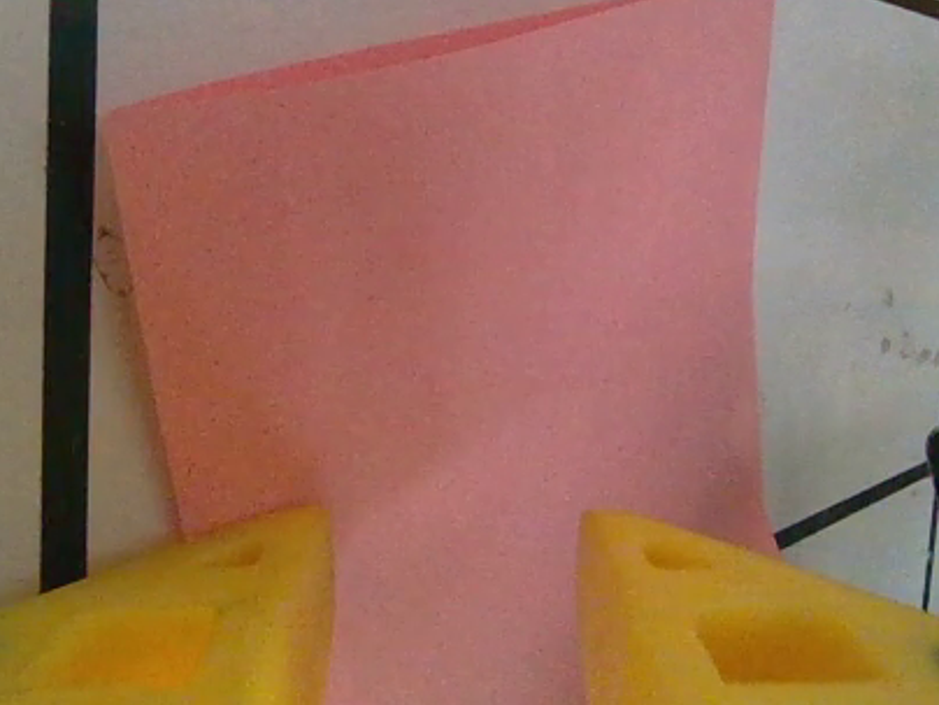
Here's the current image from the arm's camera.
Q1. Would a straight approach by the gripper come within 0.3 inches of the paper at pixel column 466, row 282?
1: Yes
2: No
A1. 2

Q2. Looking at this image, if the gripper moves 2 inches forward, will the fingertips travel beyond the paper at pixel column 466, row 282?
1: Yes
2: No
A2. 1

